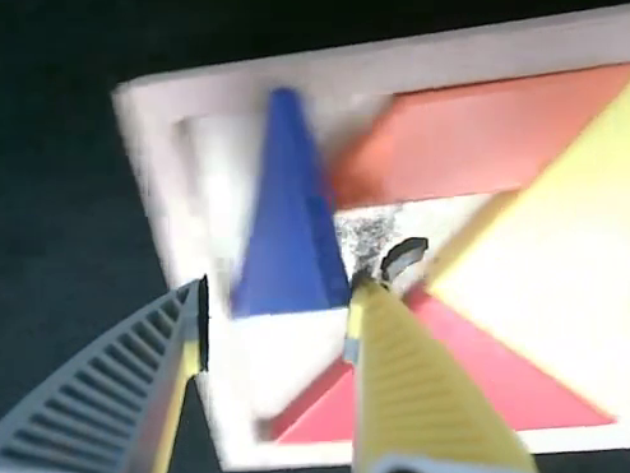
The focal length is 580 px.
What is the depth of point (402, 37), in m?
0.124
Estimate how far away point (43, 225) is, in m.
0.151
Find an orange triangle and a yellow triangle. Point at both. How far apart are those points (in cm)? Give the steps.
Orange triangle: at (467, 140), depth ≈ 12.8 cm
Yellow triangle: at (556, 256), depth ≈ 13.9 cm
Offset across the image ≈ 3.7 cm
Depth offset = 13.9 − 12.8 = 1.1 cm
Straight-line distance = √(offset across the image² + depth offset²) = √(3.7² + 1.1²) = 3.9 cm
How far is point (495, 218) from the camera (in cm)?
13.6
